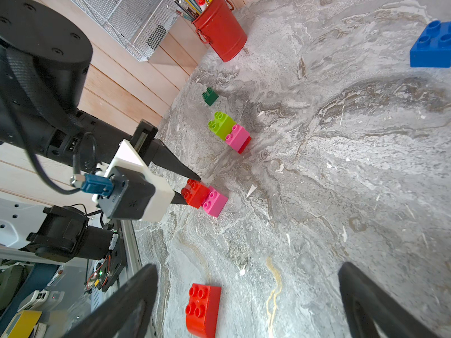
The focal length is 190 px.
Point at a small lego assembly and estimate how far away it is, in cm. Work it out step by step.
Position in the image: (205, 296)
Opposite edges: (185, 309), (217, 313)
Size in pixels = sqrt((217 - 185)**2 + (313 - 309)**2) = 32 px
Physical size ~ 3.9 cm
Distance = focal length * physical size / size in pixels = 190 * 3.9 / 32 = 23.2 cm
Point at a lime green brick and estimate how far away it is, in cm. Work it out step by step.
Position in the image: (221, 124)
Opposite edges: (214, 119), (230, 132)
Size in pixels = sqrt((230 - 214)**2 + (132 - 119)**2) = 21 px
Physical size ~ 3.3 cm
Distance = focal length * physical size / size in pixels = 190 * 3.3 / 21 = 29.9 cm
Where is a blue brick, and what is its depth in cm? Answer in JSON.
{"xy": [441, 41], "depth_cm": 16.9}
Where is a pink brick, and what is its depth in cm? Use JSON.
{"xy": [216, 201], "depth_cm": 27.6}
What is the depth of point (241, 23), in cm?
60.5
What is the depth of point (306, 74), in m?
0.301
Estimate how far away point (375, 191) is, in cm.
17.3
